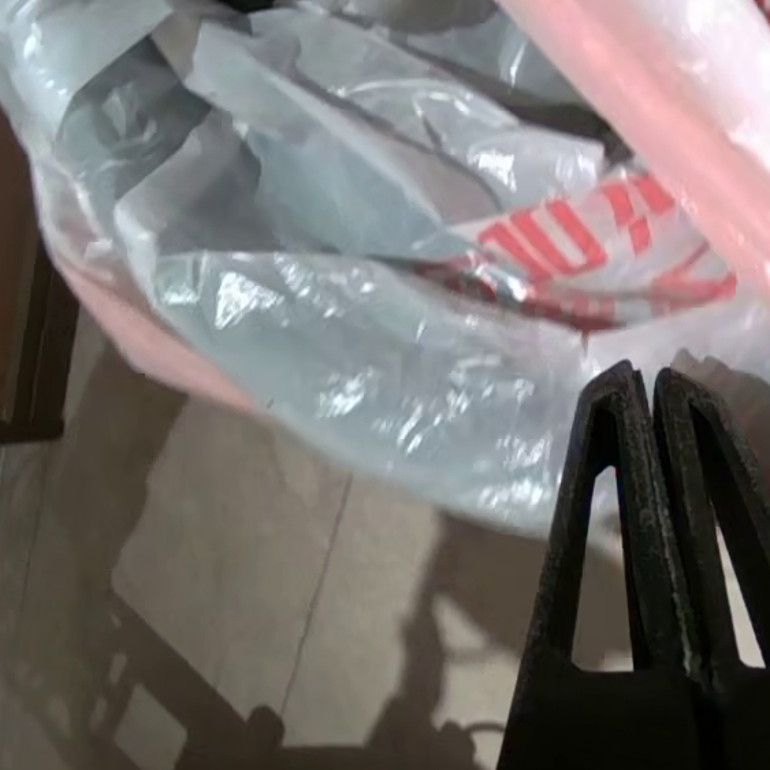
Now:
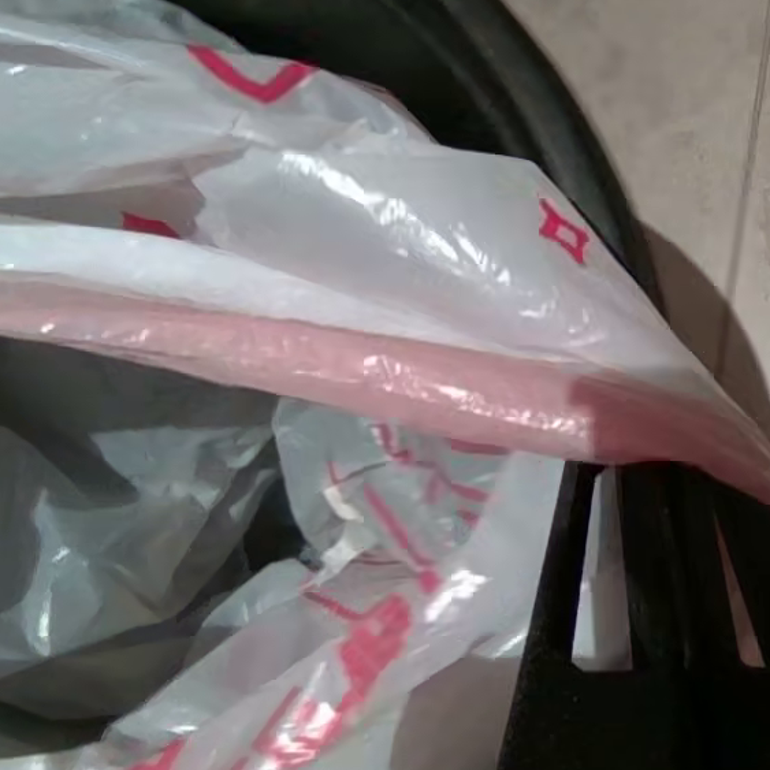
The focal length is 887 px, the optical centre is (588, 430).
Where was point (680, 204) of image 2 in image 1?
out of view
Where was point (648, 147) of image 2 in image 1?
out of view
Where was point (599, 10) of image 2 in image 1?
out of view
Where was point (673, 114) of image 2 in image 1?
out of view
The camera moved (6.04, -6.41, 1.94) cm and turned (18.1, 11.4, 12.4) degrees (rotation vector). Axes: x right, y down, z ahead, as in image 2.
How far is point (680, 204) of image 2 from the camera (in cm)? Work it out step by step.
Same point in image 1: out of view, so can't triangulate
Estimated depth ≈ 40.4 cm
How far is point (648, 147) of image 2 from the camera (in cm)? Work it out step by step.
Same point in image 1: out of view, so can't triangulate
Estimated depth ≈ 41.1 cm
